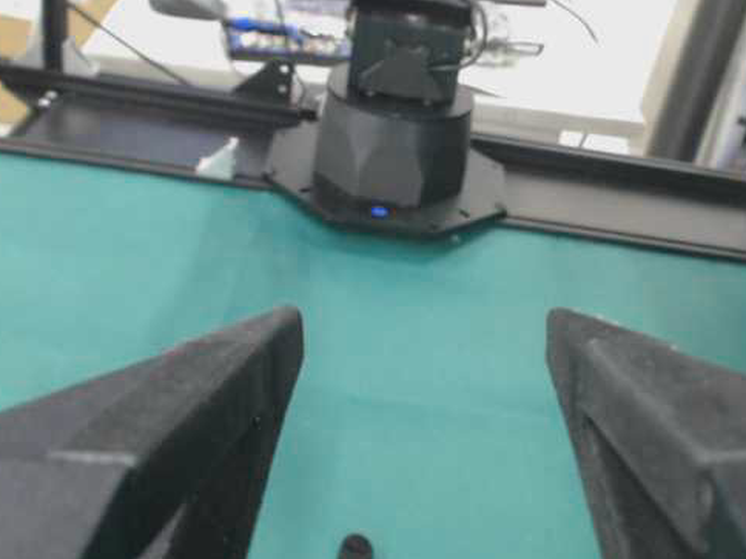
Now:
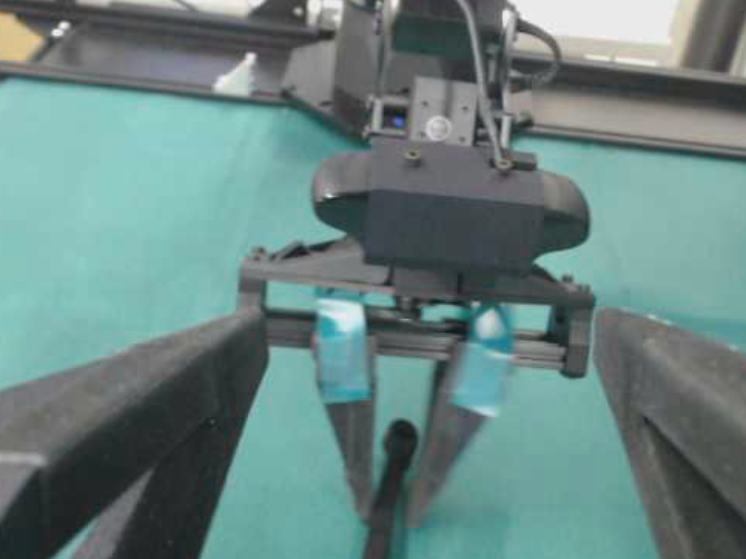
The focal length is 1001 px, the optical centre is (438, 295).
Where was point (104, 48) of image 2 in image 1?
[90, 121]
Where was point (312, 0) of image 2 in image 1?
[296, 74]
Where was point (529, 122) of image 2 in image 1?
[503, 214]
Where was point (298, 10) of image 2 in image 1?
[282, 87]
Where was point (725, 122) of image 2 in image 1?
[693, 214]
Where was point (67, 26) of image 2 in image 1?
[53, 96]
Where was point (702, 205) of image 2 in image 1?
[667, 303]
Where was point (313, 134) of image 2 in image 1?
[293, 220]
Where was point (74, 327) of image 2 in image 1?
hidden
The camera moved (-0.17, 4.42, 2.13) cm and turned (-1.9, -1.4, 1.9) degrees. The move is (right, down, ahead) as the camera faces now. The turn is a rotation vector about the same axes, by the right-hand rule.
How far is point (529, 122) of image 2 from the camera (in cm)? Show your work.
In image 1: (503, 214)
Lens distortion: small
Corrected for the turn = (503, 214) rotated by (1.9, 1.4, -1.9) degrees = (525, 178)
Parallax in y = 178 − 122 = 56 px
Pixels from centre = 178 − 295 = -117 px
Depth = (focal length × move down − pixels from centre × move ahead) / parallax = (1001 × 4.42 − (-117) × 2.13) / 56 = (4424.42 − (-249.21)) / 56 = 4673.63 / 56 = 83.5 cm
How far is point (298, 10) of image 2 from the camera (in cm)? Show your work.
In image 1: (282, 87)
Lens distortion: small
Corrected for the turn = (282, 87) rotated by (1.9, 1.4, -1.9) degrees = (299, 58)
Parallax in y = 58 − 10 = 48 px
Pixels from centre = 58 − 295 = -237 px
Depth = (focal length × move down − pixels from centre × move ahead) / parallax = (1001 × 4.42 − (-237) × 2.13) / 48 = (4424.42 − (-504.81)) / 48 = 4929.23 / 48 = 102.7 cm
